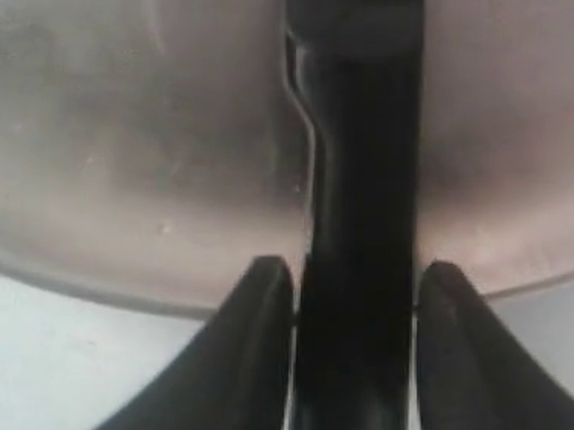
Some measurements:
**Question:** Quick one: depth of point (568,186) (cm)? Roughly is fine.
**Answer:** 13 centimetres

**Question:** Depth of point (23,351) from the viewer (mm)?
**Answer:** 164 millimetres

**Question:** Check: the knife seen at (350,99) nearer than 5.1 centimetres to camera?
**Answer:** no

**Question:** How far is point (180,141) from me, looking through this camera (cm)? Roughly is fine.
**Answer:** 13 centimetres

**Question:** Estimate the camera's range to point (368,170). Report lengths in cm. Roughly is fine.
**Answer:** 12 centimetres

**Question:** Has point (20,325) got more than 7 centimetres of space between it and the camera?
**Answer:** yes

